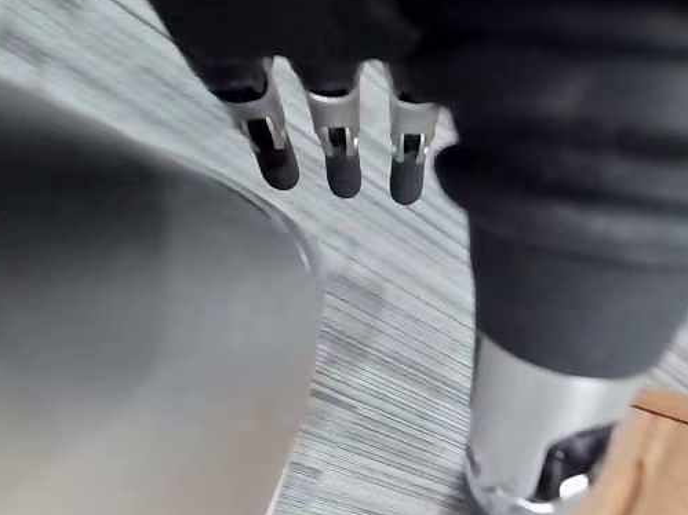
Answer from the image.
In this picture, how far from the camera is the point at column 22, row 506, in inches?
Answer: 3.6
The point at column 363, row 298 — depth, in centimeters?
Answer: 60.1
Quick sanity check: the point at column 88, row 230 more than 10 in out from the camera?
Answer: nope
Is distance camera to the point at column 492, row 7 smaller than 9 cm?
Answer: yep
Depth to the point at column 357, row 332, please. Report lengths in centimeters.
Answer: 59.8
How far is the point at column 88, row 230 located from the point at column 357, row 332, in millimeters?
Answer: 506
